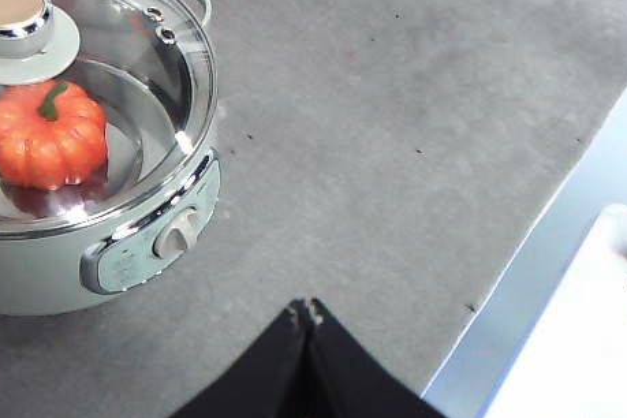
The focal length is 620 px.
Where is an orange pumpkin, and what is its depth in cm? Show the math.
Location: (41, 131)
Opposite edges: (40, 82), (46, 189)
Span in pixels = sqrt((46 - 40)^2 + (189 - 82)^2) = 107 px
Real span: about 7.0 cm
Depth = focal length * real span / span in pixels = 620 * 7.0 / 107 = 40.6 cm
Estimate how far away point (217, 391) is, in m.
0.09
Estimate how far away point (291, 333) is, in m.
0.11
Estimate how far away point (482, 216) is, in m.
0.58
